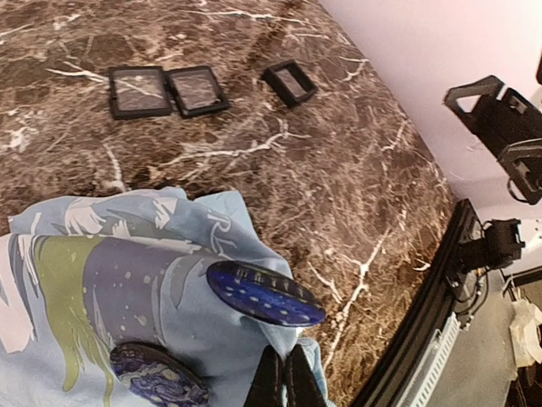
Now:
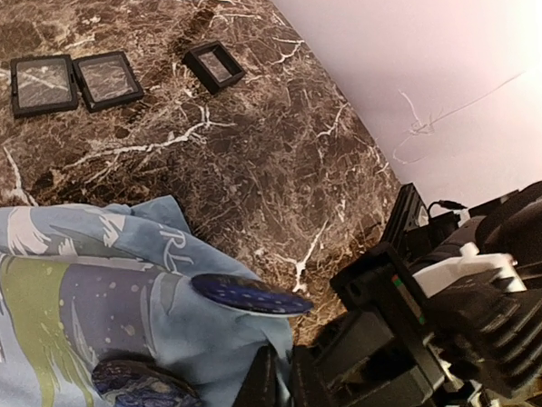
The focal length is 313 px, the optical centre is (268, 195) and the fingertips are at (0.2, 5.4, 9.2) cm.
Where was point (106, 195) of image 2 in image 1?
[198, 192]
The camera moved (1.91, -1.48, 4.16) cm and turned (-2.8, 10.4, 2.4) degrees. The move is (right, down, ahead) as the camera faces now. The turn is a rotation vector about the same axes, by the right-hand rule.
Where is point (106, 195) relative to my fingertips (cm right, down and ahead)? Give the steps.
Match in image 1: (198, 192)
Lens distortion: too large to triangulate
Depth: about 26.7 cm
Right of the camera: about -15.2 cm
Down from the camera: about 0.0 cm
Offset = (right, down, depth) - fingertips = (-15.2, 0.0, 26.7) - (0.2, 5.4, 9.2) = (-15.4, -5.4, 17.5) cm
Between the fingers? no
